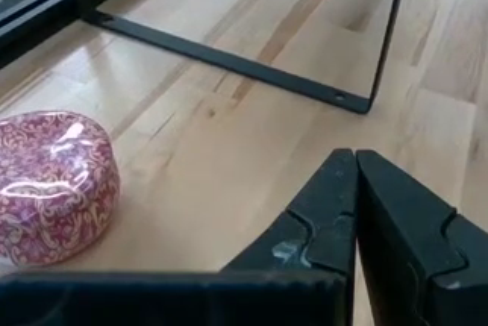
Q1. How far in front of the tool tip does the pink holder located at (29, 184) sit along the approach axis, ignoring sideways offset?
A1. 68 millimeters

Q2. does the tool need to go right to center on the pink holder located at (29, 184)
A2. no

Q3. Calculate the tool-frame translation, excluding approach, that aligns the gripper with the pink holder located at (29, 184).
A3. left 119 millimeters / down 39 millimeters

